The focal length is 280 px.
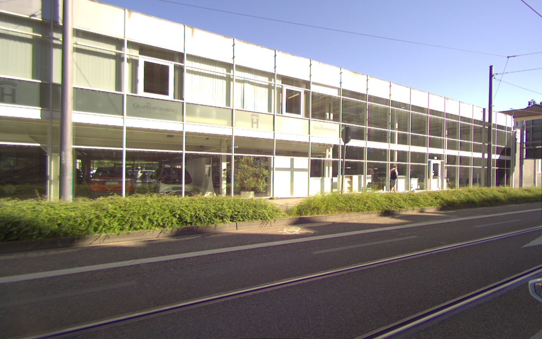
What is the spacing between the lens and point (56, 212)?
5.57 metres

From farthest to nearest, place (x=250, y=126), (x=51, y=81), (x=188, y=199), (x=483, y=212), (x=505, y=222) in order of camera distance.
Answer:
(x=250, y=126) → (x=483, y=212) → (x=51, y=81) → (x=505, y=222) → (x=188, y=199)

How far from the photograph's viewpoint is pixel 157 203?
21.9ft

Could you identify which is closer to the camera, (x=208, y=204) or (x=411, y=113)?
(x=208, y=204)

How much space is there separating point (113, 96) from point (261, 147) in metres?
7.62

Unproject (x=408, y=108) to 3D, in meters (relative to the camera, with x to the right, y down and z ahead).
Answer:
(9.38, -4.21, 19.21)

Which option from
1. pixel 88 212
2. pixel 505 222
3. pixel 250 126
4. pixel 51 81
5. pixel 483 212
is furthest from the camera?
pixel 250 126

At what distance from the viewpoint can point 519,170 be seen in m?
27.9

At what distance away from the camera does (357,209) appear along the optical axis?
31.5 ft

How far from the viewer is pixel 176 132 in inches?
487

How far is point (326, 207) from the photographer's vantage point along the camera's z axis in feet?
30.3

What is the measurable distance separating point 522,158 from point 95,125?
38312 mm

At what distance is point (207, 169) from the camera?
47.1 feet

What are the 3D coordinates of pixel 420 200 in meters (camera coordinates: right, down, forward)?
(6.25, 1.20, 11.77)

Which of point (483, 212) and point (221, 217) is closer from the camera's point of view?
point (221, 217)

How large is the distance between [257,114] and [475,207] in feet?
33.9

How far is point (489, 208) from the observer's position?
11.6m

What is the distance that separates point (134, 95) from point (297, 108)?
7749 mm

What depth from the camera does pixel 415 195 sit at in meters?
11.7

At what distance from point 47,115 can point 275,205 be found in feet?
26.5

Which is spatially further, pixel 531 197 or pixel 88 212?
pixel 531 197

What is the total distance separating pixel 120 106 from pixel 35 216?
19.4ft

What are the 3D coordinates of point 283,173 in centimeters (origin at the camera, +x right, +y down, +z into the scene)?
(53, 8, 1465)
